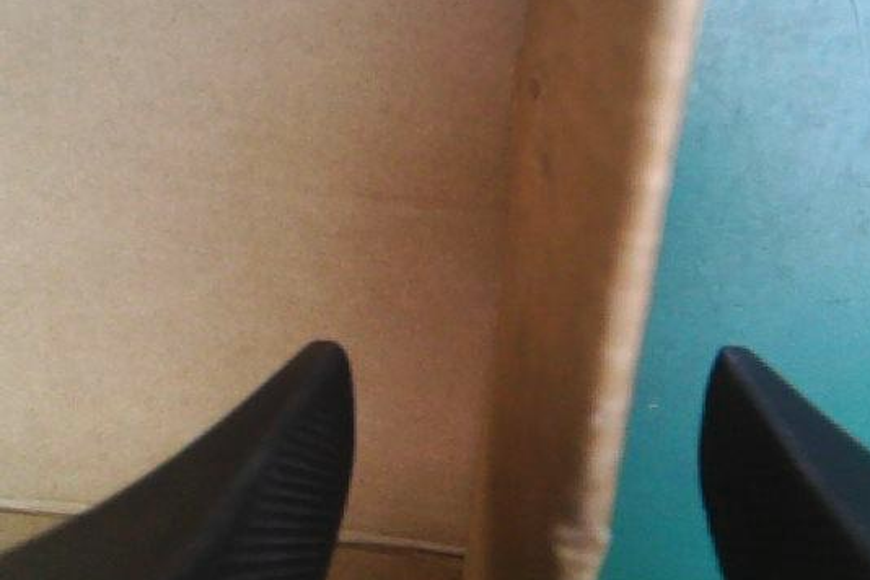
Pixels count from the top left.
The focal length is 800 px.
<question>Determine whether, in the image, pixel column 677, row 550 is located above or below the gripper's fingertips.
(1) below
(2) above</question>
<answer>(1) below</answer>
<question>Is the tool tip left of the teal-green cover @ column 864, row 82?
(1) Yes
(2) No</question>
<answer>(1) Yes</answer>
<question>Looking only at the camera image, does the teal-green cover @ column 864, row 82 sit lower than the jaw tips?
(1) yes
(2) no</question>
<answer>(2) no</answer>
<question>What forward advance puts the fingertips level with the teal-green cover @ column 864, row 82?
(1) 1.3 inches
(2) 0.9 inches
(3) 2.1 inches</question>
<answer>(3) 2.1 inches</answer>
